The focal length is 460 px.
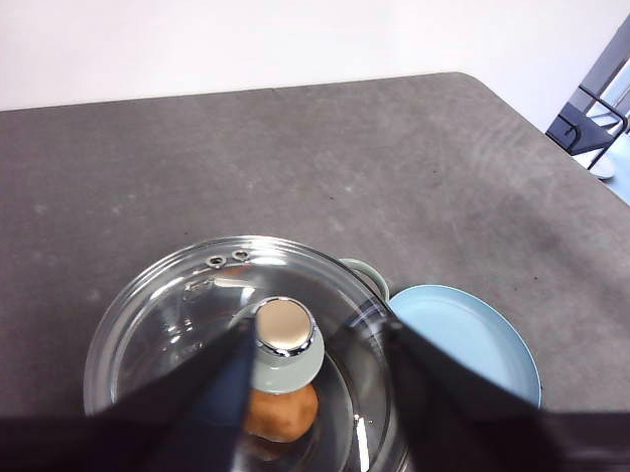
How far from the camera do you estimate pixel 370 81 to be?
97.1 centimetres

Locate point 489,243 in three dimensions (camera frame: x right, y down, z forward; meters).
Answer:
(0.271, 0.011, 0.711)

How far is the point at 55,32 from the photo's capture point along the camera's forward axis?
609 mm

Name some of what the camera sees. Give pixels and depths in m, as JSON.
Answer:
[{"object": "potato", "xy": [280, 413], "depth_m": 0.348}]

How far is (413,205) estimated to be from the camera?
729 mm

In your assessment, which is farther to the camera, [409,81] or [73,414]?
[409,81]

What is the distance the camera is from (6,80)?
24.47 inches

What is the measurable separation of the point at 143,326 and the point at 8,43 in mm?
477

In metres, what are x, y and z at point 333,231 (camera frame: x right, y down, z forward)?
(0.026, -0.006, 0.648)

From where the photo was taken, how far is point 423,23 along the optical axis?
915 millimetres

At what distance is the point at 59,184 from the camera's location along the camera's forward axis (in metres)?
0.582

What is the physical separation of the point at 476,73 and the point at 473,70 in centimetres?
1.8

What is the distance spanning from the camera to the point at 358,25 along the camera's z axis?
0.843 metres

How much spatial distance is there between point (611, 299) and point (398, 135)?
1.442ft

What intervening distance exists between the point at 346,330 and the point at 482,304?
26.6cm

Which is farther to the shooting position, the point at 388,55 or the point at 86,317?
the point at 388,55

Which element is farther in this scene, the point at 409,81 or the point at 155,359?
the point at 409,81

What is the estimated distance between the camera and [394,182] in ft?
2.480
